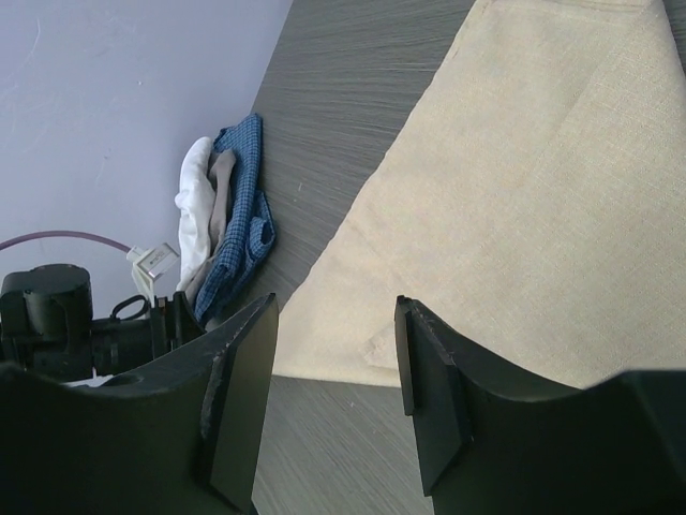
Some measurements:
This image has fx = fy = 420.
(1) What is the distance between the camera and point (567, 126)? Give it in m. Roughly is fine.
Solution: 0.28 m
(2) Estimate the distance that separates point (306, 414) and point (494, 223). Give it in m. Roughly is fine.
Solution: 0.26 m
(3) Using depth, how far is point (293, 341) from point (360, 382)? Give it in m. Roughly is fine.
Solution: 0.12 m
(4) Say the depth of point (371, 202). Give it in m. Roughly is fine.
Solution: 0.42 m
